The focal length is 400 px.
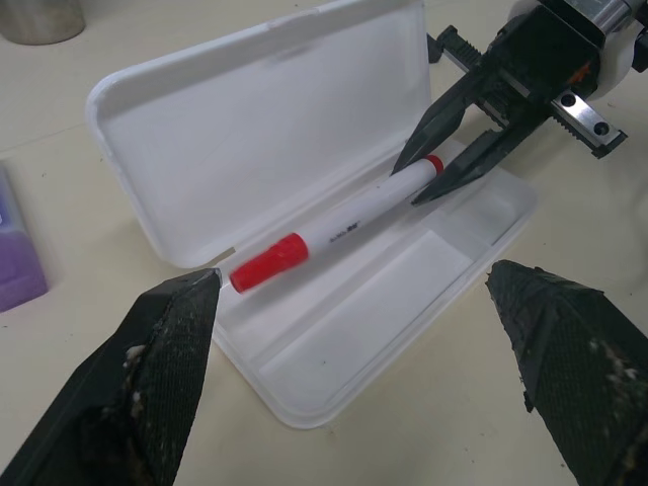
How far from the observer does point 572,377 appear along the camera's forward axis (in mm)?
70

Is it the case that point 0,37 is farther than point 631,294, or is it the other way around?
point 0,37

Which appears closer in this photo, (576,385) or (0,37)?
(576,385)

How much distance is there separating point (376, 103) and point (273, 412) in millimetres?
176

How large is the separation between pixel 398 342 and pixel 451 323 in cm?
3.0

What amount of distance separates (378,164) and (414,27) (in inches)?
3.21

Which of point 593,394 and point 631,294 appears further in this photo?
point 631,294

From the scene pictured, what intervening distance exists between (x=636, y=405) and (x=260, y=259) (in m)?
0.149

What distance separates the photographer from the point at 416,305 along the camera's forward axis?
0.204 m

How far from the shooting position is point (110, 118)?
14.4cm

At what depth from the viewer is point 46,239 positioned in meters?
0.220

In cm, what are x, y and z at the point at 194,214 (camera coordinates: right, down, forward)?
(-6.0, -1.4, 18.4)

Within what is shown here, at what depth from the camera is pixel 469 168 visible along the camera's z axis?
201mm

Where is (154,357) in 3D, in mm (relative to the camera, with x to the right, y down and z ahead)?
(-28, 18, 65)

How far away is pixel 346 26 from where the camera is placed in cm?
20.1

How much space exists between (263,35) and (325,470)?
18.1 centimetres

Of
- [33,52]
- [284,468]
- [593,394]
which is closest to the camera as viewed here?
[593,394]

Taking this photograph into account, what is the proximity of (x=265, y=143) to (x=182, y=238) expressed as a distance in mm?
60

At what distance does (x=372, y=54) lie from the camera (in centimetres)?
21.9

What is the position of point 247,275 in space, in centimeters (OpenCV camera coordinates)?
(-3.5, 1.4, 18.3)

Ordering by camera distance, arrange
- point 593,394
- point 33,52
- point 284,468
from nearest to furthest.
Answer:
point 593,394, point 284,468, point 33,52

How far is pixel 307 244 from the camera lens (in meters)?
0.192

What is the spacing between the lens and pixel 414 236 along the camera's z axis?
0.757ft
